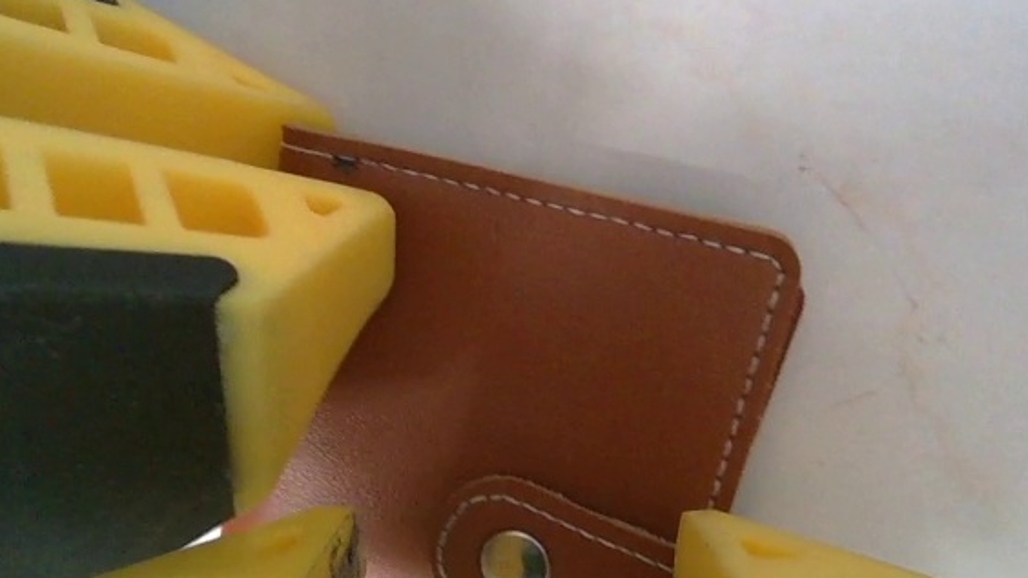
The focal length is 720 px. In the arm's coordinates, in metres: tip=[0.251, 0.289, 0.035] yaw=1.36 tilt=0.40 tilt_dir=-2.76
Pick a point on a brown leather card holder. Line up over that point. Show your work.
Brown leather card holder: at (558, 378)
Going straight down, the gripper lands at: (526, 526)
Offset right in the image ≈ 0.003 m
Offset up in the image ≈ 0.020 m
Image right, in the arm's axes = (cos(yaw), sin(yaw)) = (cos(1.36), sin(1.36)) = (0.209, 0.978)
Image up, in the arm's axes = (-sin(yaw), cos(yaw)) = (-0.978, 0.209)
Move = offset right * image right + offset up * image up = 0.003 * (0.209, 0.978) + 0.020 * (-0.978, 0.209) = (-0.019, 0.007) m
Goal = tip + move = (0.251, 0.289) + (-0.019, 0.007) = (0.232, 0.296) m
Distance to move = sqrt((-0.019)^2 + 0.007^2) = 0.02025 m
Lined up before moving (within 0.02 m)? 0.02025 >= 0.02, so no
